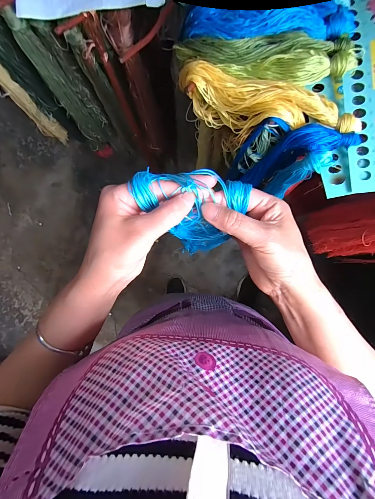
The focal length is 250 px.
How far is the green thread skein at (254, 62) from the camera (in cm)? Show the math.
Edge pixels: (176, 58), (357, 58)
Actual size ≈ 20.3 cm
Size in the image = 357 − 176 = 181 px
Distance from the camera = focal length × actual size ÷ size in the image = 250 × 20.3 ÷ 181 = 28.0 cm
